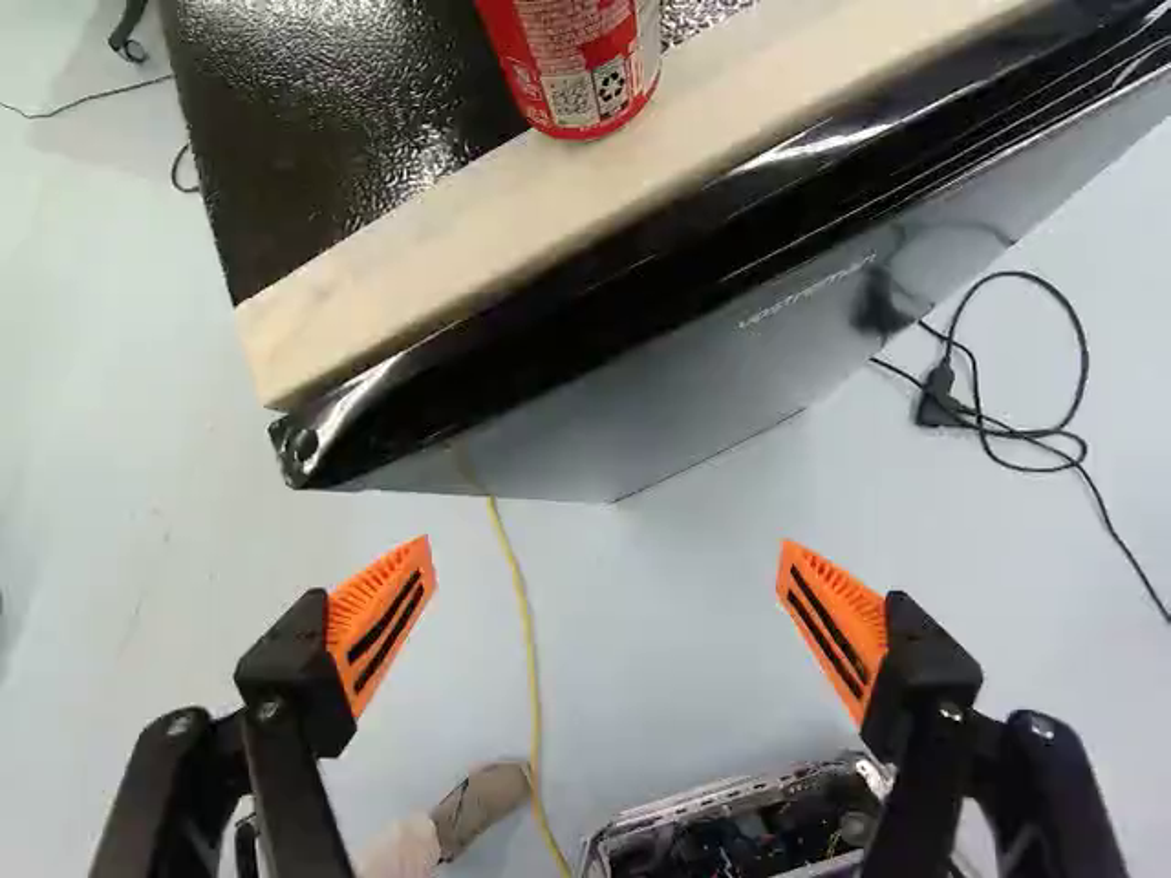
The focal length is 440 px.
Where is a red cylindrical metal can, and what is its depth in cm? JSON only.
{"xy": [577, 53], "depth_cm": 13.2}
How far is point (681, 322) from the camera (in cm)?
18.4
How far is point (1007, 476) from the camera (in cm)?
84.1
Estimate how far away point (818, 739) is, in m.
0.831
